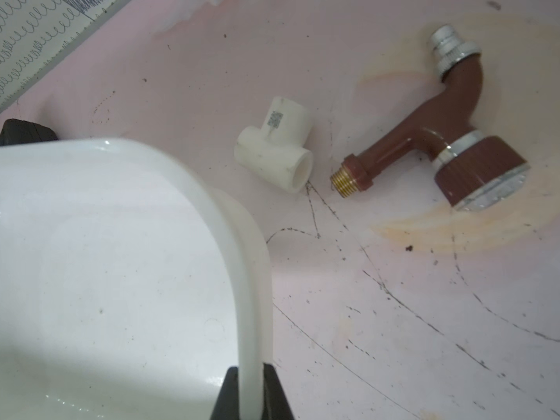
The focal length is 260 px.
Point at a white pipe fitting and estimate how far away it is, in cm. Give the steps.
Position in the image: (270, 152)
Opposite edges: (251, 126), (312, 158)
Span in the image = sqrt((312 - 251)^2 + (158 - 126)^2) = 69 px
Actual span: about 5.7 cm
Depth = focal length * actual span / span in the image = 260 * 5.7 / 69 = 21.5 cm
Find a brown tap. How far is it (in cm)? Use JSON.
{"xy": [482, 170], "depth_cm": 14.2}
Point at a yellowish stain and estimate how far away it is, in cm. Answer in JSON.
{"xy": [546, 100], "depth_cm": 15.6}
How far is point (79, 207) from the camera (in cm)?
16.4
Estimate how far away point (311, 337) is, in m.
0.224
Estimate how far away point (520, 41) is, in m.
0.161
